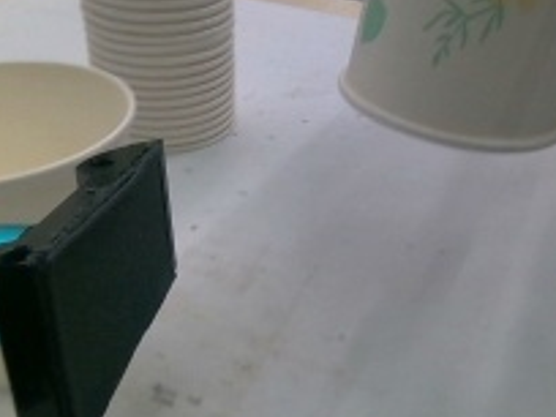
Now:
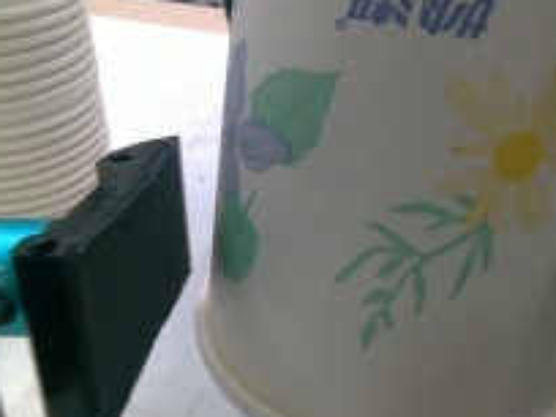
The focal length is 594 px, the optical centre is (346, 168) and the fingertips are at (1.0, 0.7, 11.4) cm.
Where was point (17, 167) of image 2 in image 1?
[173, 90]
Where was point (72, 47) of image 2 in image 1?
out of view
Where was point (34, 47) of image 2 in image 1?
out of view
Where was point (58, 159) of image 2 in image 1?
[202, 87]
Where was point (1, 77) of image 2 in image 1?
[171, 15]
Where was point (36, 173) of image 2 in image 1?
[186, 97]
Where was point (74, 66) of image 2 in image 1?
[220, 14]
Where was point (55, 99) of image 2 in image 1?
[205, 38]
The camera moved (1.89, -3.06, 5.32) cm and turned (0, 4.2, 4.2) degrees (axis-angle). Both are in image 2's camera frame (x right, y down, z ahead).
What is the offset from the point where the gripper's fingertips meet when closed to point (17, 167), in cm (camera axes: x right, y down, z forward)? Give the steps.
In image 1: (173, 90)
Lens distortion: small
Corrected for the turn = (173, 90) rotated by (0, -4.2, -4.2) degrees = (119, 103)
Disparity in x = 119 − 17 = 102 px
Pixels from centre = 119 − 346 = -227 px
Depth = (focal length × move right − pixels from centre × move ahead) / disparity = (594 × 1.89 − (-227) × 5.32) / 102 = (1122.66 − (-1207.64)) / 102 = 2330.3 / 102 = 22.8 cm
Right of the camera = (x − centre x) × depth / focal length = (17 − 346) × 22.8 / 594 = -12.6 cm
Down from the camera = (y − centre y) × depth / focal length = (167 − 168) × 22.8 / 594 = 0.0 cm
Offset = (right, down, depth) − fingertips = (-12.6, 0.0, 22.8) − (1.0, 0.7, 11.4) = (-13.6, -0.7, 11.4) cm
Between the fingers? no
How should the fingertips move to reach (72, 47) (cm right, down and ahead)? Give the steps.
In image 1: out of view, so can't triangulate
Depth ≈ 22.5 cm
Right of the camera = (x − centre x) × depth / focal length = (72 − 346) × 22.5 / 594 = -10.4 cm
Down from the camera = (y − centre y) × depth / focal length = (47 − 168) × 22.5 / 594 = -4.6 cm
Offset = (right, down, depth) − fingertips = (-10.4, -4.6, 22.5) − (1.0, 0.7, 11.4) = (-11.4, -5.3, 11.1) cm
Between the fingers? no
